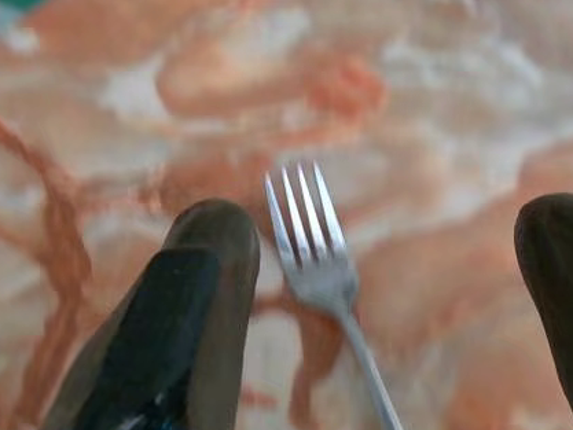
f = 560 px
> Quick check: how far is the point at (88, 293) from the silver metal fork at (323, 274) (metres)?
Roughly 0.078 meters in a straight line.
> The point at (91, 158) vs the silver metal fork at (323, 274): is the first one nearer the camera?
no
> what is distance of the point at (480, 149) to the camera
In metres, please.
It's about 0.230 meters away.
> How far is the point at (355, 28) from me, looking through this camera (metres)?
About 0.278 meters from the camera.
> Give the depth of the point at (111, 22) relative to the camera. In metres, please.
Estimated at 0.272 meters.
